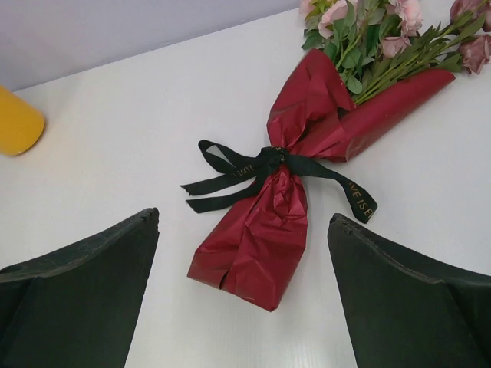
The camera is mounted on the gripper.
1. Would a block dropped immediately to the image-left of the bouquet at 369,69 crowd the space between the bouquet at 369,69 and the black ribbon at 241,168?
yes
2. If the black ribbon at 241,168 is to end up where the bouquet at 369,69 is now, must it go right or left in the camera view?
right
